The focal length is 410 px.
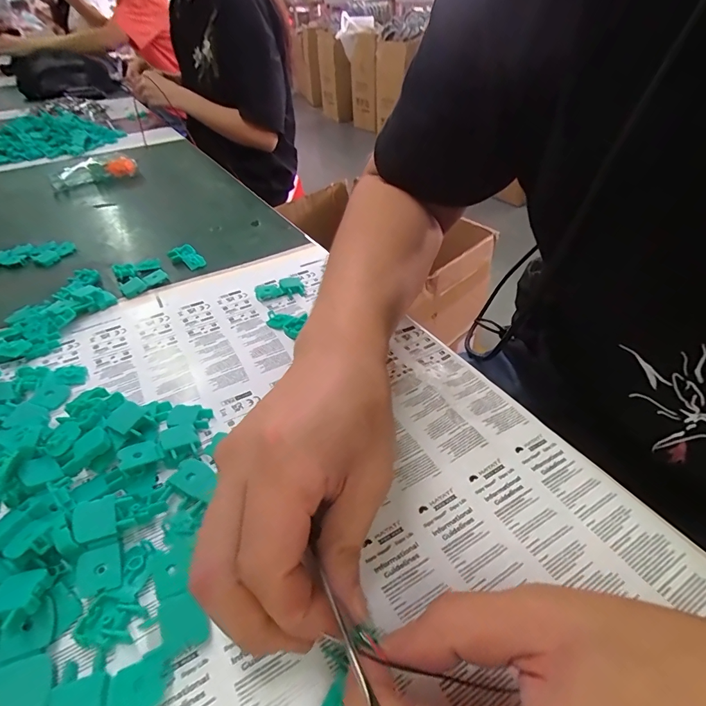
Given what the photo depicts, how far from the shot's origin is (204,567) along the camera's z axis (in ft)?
0.487

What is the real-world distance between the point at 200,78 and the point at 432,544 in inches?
45.88

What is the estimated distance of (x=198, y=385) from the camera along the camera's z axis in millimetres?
291

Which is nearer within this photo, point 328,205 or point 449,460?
point 449,460

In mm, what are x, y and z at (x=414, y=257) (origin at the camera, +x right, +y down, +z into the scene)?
(46, -72, 307)

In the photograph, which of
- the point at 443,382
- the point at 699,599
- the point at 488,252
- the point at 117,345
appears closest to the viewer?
the point at 699,599

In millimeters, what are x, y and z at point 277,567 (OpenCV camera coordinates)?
(-26, 74, 141)

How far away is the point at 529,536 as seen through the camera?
204 mm

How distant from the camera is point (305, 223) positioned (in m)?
1.009

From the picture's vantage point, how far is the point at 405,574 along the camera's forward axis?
0.194m

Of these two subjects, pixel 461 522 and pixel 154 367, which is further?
pixel 154 367

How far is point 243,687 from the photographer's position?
16.4cm

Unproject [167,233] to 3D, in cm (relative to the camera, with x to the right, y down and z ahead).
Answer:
(-21.8, -14.0, 48.1)

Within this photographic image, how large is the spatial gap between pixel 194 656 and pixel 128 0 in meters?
2.485

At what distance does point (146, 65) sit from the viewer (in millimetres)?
1020

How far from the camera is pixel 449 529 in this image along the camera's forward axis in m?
0.210

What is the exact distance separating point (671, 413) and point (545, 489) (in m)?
0.084

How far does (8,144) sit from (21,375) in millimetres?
681

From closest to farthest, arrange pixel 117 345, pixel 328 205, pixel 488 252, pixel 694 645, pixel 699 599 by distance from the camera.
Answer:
pixel 694 645
pixel 699 599
pixel 117 345
pixel 488 252
pixel 328 205

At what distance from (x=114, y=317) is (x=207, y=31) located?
89.5cm

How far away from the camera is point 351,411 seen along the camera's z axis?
172 millimetres

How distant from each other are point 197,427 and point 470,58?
12.25 inches

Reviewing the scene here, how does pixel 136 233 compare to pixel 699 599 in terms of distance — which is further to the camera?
pixel 136 233
